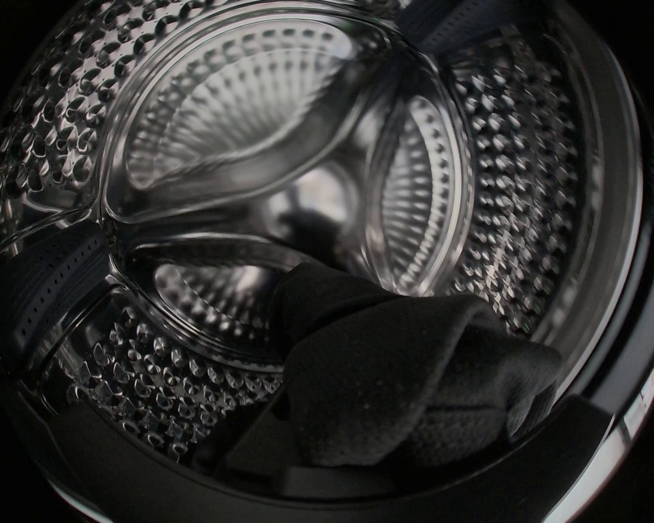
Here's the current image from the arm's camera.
Input: From where this photo was taken, how far away is the spot at pixel (x=458, y=275) (metres)?
Output: about 0.243 meters
Input: How far is the spot at pixel (x=314, y=105) from the spot at pixel (x=340, y=100) (metres)?
Output: about 0.026 meters
Input: Would you say the spot at pixel (x=340, y=100) sits under 0.3 meters away from the camera?
Output: yes
Input: Give me the range from the camera to the spot at pixel (x=181, y=162). I need it in metres.
Output: about 0.124 meters
Input: Work out how far the spot at pixel (x=242, y=183) is from the camera's viewpoint. I need it in metres.
Output: about 0.135 meters
Input: Estimate how far the spot at pixel (x=242, y=183) lies from the spot at pixel (x=256, y=208) in the physical scene. I need it in metres.
Output: about 0.026 meters
Input: Camera-to-spot at pixel (x=256, y=208) range (metres)?
Output: about 0.146 meters
